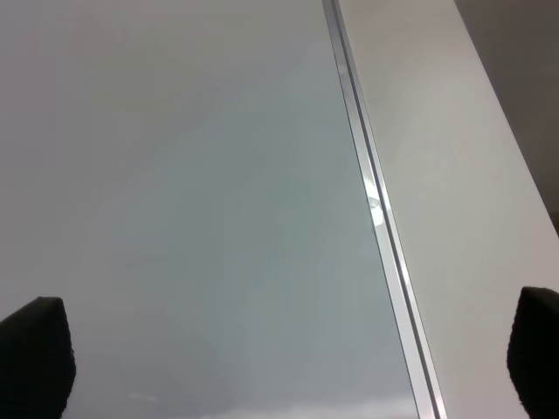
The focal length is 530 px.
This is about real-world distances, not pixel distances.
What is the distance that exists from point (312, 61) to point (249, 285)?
0.267 meters

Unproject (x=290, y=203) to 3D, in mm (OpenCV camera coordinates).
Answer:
(8, -5, 456)

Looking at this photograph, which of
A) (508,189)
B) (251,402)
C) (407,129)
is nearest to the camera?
(251,402)

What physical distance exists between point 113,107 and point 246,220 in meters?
0.186

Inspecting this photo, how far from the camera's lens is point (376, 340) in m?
0.387

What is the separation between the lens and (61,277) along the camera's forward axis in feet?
1.361

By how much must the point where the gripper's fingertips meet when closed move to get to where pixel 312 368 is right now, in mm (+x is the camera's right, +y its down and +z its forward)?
(19, 82, 255)

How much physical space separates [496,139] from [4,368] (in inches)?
18.75

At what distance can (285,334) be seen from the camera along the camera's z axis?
0.389m

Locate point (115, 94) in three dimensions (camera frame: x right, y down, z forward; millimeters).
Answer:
(-163, -114, 528)

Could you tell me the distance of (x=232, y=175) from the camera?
47.3cm

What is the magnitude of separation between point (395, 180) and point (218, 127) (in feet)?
0.563

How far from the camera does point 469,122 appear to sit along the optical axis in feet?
1.653

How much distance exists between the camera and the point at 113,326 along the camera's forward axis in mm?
392

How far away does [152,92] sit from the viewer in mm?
531

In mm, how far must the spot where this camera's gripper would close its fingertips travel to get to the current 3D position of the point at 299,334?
276

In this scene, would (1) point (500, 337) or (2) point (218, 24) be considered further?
(2) point (218, 24)

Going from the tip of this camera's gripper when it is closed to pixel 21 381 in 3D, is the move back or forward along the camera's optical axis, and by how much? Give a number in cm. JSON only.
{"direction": "back", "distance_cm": 2.2}

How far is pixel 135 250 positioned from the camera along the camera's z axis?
428 mm

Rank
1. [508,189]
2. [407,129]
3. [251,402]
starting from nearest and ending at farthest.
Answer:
1. [251,402]
2. [508,189]
3. [407,129]

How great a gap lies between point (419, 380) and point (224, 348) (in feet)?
0.455

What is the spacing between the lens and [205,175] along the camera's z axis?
473 millimetres

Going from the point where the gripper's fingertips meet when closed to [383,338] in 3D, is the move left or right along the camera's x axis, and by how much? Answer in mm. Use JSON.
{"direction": "right", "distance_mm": 72}

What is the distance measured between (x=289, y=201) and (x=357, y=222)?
6.1 centimetres

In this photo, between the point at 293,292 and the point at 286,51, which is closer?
the point at 293,292

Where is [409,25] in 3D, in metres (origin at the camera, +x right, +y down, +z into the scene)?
(0.140, -0.202, 0.587)

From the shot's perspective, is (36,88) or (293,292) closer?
(293,292)
